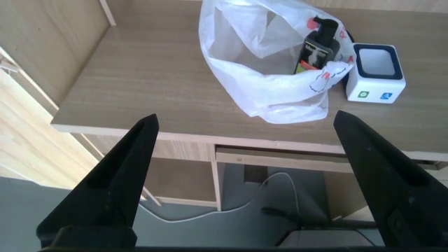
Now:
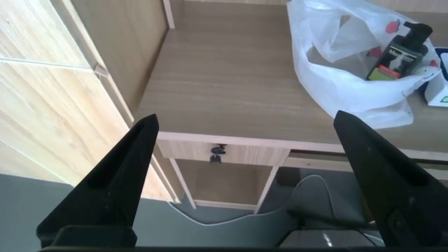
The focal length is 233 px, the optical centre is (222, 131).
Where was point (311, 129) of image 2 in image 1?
[226, 123]
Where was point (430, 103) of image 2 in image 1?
[349, 99]
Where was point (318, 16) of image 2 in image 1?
[241, 12]
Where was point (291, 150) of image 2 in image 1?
[216, 145]
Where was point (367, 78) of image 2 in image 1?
[294, 73]
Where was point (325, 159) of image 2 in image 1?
[252, 154]
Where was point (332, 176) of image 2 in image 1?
[299, 174]
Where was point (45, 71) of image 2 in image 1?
out of view
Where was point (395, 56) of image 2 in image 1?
[311, 51]
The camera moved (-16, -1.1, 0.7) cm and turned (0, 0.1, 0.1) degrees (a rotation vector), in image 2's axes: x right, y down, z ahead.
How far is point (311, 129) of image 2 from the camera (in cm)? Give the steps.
In image 1: (226, 123)
Lens distortion: small
With the camera's turn undone = (226, 123) rotated by (0, -0.1, -0.1) degrees = (226, 123)
Parallax in x = 226 - 311 = -85 px
Pixels from centre = 226 - 222 = 4 px
Depth = (focal length × move right - pixels from centre × move ahead) / parallax = (233 × (-16) - 4 × 0.7) / (-85) = (-3728 - 2.8) / (-85) = -3730.8 / (-85) = 43.9 cm
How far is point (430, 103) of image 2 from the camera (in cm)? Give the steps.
In image 1: (349, 99)
Lens distortion: small
With the camera's turn undone = (349, 99) rotated by (0, -0.1, -0.1) degrees = (348, 99)
Parallax in x = 348 - 430 = -82 px
Pixels from centre = 348 - 222 = 126 px
Depth = (focal length × move right - pixels from centre × move ahead) / parallax = (233 × (-16) - 126 × 0.7) / (-82) = (-3728 - 88.2) / (-82) = -3816.2 / (-82) = 46.5 cm
